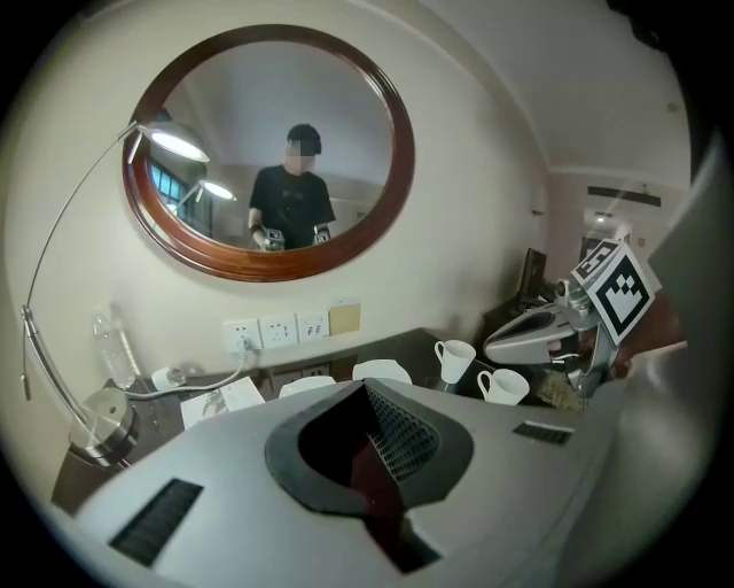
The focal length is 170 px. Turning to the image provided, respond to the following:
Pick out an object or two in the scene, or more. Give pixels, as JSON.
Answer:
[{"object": "cup", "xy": [504, 388]}]

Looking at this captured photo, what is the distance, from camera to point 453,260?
2.373 ft

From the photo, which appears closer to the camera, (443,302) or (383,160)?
(383,160)

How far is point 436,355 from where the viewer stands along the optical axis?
522mm

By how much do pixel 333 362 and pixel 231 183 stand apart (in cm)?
52.2

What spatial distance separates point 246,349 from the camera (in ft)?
1.223

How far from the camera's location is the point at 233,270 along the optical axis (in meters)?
0.324

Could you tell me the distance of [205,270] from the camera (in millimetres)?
294

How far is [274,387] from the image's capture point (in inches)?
14.23

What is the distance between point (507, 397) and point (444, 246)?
58.0 cm

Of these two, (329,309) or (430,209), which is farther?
(430,209)

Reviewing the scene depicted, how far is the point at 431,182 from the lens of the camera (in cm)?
55.4

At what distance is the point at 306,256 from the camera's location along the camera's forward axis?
401 millimetres

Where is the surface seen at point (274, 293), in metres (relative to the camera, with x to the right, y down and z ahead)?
(-0.217, 0.005, 0.405)

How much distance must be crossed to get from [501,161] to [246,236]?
146.9cm

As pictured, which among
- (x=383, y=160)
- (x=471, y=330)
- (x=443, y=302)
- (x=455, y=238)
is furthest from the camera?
(x=471, y=330)

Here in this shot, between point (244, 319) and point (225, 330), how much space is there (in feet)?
0.187

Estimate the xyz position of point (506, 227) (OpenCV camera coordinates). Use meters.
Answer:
(1.024, -0.451, 0.984)
